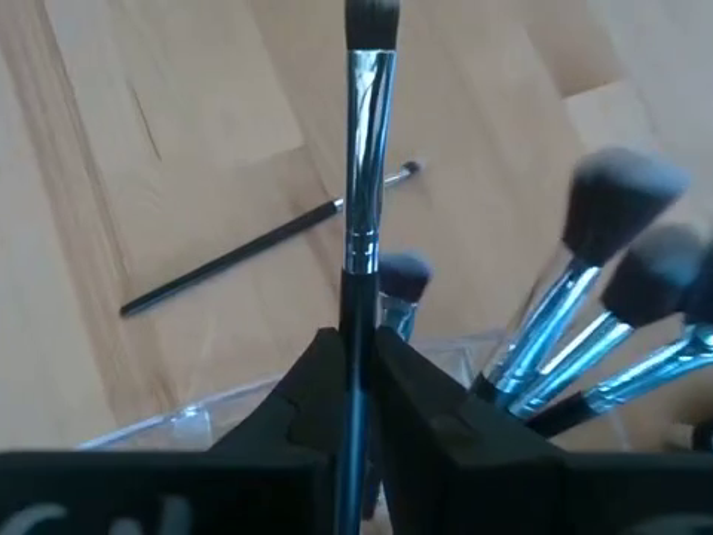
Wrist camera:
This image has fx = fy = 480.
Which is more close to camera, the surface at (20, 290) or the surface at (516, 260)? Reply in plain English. The surface at (20, 290), it seems.
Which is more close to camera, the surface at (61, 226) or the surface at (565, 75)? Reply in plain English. The surface at (61, 226), it seems.
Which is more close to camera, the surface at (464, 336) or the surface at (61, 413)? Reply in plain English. The surface at (61, 413), it seems.
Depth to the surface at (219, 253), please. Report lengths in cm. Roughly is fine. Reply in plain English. Roughly 21 centimeters from the viewpoint.
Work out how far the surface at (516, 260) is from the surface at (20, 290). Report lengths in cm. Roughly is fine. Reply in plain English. It's about 23 centimeters.
